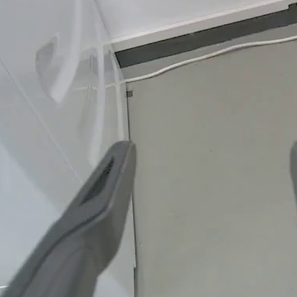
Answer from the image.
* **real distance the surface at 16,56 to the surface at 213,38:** 57.9 centimeters.
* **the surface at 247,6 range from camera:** 76.8 centimeters.
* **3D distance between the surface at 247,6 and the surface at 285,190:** 41.4 centimeters.
